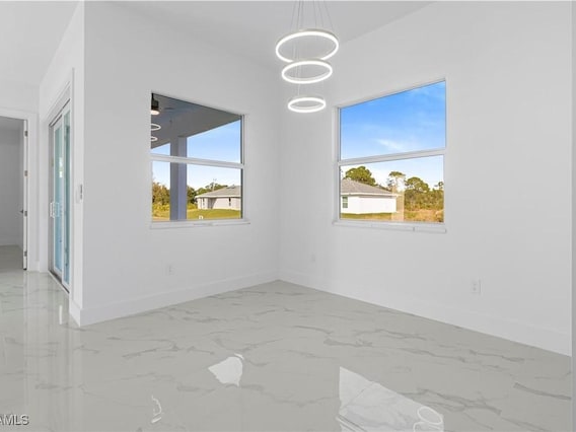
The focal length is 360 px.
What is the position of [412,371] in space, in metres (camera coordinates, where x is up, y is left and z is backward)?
(-1.10, -0.87, -2.53)

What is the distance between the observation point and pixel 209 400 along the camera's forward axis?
215 cm

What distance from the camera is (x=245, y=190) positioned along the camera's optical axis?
16.5 feet

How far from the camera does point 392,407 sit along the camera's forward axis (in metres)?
2.09

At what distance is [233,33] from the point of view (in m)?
4.23

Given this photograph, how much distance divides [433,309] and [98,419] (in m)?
3.05

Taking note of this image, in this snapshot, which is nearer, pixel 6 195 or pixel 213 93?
pixel 213 93

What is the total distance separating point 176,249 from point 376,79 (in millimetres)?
3074

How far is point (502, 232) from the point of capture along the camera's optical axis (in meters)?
3.22

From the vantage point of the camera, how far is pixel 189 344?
117 inches

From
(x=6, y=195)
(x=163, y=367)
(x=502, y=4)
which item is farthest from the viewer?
(x=6, y=195)

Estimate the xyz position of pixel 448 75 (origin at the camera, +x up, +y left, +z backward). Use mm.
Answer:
(1395, -1595, -3576)

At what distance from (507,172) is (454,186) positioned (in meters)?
0.48

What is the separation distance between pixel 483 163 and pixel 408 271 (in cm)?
132

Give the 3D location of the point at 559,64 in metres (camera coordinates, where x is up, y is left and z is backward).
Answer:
(1.22, -2.18, -2.90)

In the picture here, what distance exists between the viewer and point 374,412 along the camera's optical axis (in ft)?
6.70

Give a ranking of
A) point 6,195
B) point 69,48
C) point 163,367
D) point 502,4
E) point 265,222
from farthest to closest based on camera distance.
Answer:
point 6,195, point 265,222, point 69,48, point 502,4, point 163,367

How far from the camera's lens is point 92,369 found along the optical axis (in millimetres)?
2488

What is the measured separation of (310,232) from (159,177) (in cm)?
209

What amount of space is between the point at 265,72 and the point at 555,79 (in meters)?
3.47

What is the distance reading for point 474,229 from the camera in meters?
3.40

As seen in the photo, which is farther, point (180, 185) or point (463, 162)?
point (180, 185)

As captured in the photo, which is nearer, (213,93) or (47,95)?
(213,93)
